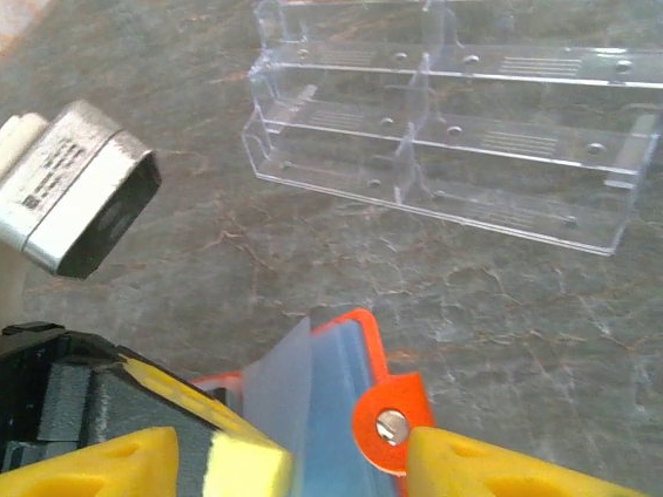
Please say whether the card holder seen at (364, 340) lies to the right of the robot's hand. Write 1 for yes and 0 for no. 1
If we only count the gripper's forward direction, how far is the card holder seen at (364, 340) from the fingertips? 9.0 cm
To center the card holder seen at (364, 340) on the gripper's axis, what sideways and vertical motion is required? 2.9 cm right and 3.3 cm down
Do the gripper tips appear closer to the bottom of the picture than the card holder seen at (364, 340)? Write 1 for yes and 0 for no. 1
